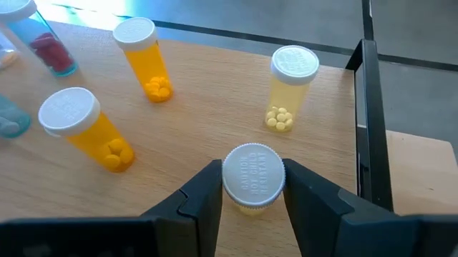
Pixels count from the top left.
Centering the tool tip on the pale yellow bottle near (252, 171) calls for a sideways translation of 0.1 in left.
